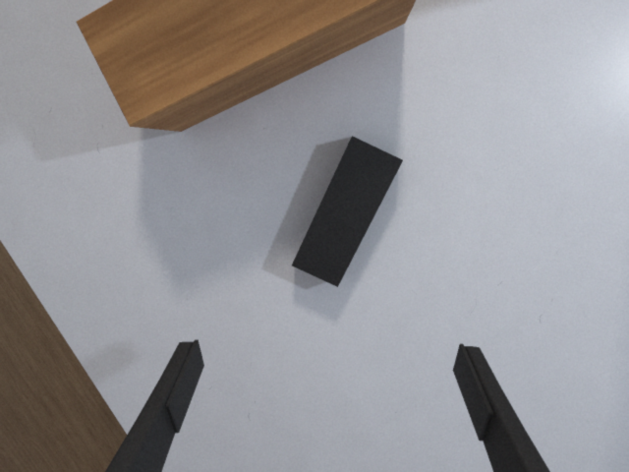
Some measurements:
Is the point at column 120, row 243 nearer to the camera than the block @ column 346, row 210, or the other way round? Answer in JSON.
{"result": "block @ column 346, row 210"}

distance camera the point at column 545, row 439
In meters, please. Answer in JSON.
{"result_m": 0.324}

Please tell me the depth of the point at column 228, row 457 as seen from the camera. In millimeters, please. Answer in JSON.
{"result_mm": 360}

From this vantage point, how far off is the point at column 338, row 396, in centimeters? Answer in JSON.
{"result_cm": 33.1}

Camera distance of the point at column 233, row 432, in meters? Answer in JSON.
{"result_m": 0.351}

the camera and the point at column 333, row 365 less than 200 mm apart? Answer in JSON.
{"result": false}

